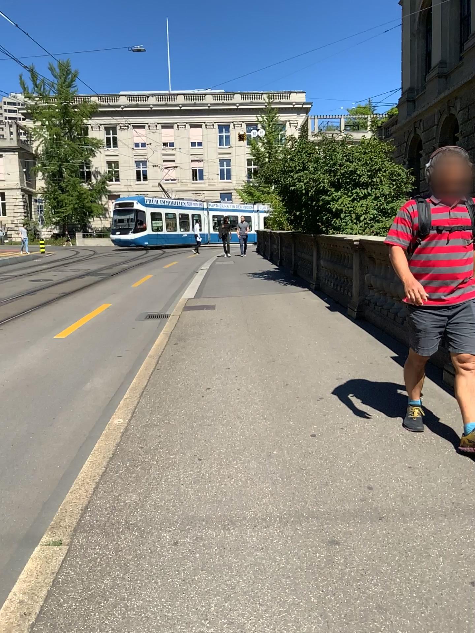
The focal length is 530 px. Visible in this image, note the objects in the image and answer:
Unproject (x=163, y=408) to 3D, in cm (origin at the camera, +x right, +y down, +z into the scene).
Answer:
(-55, 68, 387)

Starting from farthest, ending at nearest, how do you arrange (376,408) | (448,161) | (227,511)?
(376,408) → (448,161) → (227,511)

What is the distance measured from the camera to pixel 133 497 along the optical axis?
2639mm

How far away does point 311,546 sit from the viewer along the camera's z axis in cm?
218

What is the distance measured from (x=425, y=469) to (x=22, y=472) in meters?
2.31

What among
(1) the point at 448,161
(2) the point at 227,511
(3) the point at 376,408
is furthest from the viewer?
(3) the point at 376,408

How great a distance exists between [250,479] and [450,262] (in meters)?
1.61

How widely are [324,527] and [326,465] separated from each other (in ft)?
1.94

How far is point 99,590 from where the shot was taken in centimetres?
199

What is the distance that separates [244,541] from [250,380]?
2.28 m

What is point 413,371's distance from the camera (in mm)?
3719

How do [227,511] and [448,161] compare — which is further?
[448,161]

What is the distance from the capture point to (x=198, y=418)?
12.0ft

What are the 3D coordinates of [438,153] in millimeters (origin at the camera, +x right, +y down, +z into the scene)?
(1082, -876, 2867)

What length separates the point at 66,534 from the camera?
2.39m

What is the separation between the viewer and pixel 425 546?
7.04ft

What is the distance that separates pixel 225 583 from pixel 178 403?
2049 mm

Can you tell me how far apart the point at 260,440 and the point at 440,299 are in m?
1.36

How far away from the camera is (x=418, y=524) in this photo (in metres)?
2.30

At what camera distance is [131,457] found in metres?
3.10

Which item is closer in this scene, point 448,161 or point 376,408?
point 448,161

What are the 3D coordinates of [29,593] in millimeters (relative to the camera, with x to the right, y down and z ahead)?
(-786, 1050, 1988)
